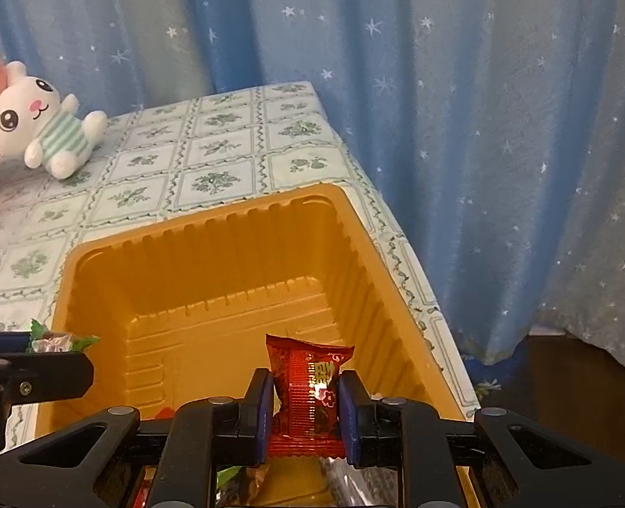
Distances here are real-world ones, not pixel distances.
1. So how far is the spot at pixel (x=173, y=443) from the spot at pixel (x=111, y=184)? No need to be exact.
50 centimetres
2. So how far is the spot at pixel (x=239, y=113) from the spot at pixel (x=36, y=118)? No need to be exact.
28 centimetres
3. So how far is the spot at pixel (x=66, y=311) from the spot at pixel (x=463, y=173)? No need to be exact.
74 centimetres
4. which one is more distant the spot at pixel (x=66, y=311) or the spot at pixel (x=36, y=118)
The spot at pixel (x=36, y=118)
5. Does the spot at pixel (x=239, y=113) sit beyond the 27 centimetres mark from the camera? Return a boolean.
True
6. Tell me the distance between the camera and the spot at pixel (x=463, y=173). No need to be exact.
83 centimetres
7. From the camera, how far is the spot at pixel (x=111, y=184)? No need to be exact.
51 centimetres
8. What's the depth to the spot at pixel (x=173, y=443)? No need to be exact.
7 centimetres
